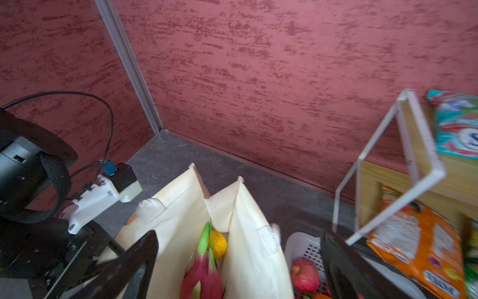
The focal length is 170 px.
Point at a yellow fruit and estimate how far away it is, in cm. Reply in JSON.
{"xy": [219, 244], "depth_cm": 40.8}
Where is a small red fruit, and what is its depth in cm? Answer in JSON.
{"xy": [304, 273], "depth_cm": 37.6}
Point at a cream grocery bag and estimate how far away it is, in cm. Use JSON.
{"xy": [176, 213], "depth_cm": 31.3}
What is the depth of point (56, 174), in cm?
16.5
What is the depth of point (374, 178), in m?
0.418
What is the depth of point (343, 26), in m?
0.306
